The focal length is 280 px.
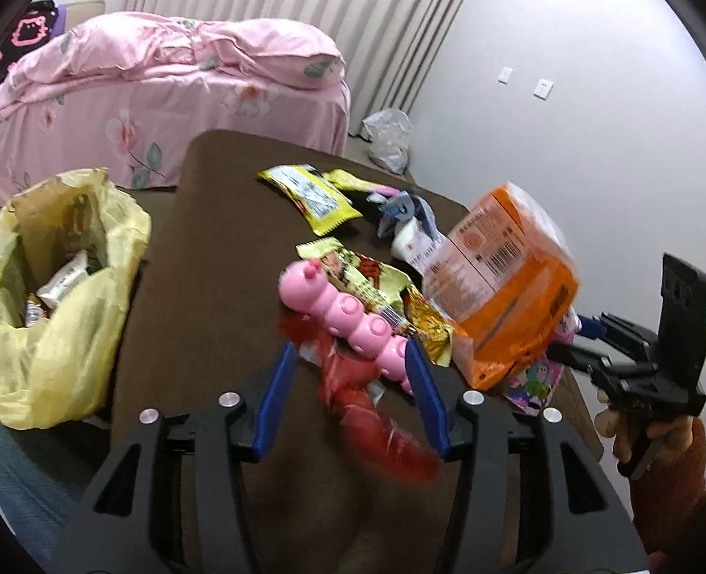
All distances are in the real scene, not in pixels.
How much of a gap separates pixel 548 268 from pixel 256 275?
223 mm

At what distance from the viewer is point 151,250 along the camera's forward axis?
0.174 m

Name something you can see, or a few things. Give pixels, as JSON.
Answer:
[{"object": "crumpled red plastic wrapper", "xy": [374, 411]}]

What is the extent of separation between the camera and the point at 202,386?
0.450ft

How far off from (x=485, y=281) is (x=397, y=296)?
0.074 m

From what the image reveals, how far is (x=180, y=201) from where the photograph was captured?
21.9 cm

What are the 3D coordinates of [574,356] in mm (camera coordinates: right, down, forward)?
(158, 51, 148)

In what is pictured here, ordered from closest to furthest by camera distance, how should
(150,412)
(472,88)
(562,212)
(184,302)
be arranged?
(150,412), (184,302), (562,212), (472,88)

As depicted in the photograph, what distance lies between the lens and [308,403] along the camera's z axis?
0.161m

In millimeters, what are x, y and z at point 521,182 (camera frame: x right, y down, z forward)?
(651, -397, 880)

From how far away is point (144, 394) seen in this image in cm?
11.6

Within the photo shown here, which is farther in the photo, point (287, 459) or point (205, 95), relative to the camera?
point (205, 95)

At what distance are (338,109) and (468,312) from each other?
0.468m

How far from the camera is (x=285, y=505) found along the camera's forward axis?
0.369ft

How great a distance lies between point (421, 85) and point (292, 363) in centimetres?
239.2

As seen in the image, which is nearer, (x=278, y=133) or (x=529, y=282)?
(x=529, y=282)

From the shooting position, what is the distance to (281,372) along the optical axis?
0.303 ft

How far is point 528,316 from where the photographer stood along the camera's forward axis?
0.594 feet
